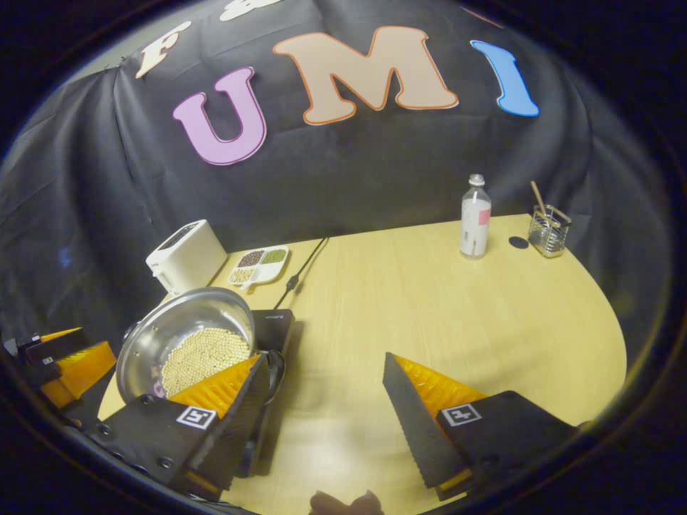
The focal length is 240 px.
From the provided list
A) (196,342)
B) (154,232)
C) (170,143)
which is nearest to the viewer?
(196,342)

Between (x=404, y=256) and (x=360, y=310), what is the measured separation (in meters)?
0.185

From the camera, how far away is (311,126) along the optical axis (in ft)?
1.467

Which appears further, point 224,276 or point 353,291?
point 224,276

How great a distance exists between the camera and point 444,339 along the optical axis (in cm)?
30.8

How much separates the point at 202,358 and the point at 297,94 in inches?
24.99

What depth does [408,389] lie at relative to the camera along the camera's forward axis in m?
0.095

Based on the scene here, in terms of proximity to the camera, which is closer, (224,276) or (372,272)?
(372,272)

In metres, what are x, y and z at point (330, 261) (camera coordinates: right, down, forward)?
(-0.032, 0.011, 0.554)

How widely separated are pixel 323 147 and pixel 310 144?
0.032 metres

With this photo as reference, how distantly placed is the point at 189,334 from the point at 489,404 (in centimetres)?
43.4

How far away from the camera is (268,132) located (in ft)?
1.496

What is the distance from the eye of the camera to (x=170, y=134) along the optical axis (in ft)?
1.390

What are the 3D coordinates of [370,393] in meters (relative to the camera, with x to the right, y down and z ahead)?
(0.041, 0.210, 0.262)

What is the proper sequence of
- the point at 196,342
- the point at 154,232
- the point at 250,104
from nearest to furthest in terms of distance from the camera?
the point at 196,342
the point at 250,104
the point at 154,232

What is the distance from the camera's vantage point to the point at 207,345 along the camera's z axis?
0.302m

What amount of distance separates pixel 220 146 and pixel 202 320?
485 millimetres

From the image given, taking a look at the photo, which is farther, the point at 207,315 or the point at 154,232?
the point at 154,232

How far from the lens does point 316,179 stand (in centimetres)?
54.0

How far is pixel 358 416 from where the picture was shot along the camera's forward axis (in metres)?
0.234

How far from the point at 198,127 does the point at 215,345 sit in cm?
60.1

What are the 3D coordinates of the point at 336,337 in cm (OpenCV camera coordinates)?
(-1.0, 15.2, 36.2)

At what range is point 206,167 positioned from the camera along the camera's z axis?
19.97 inches
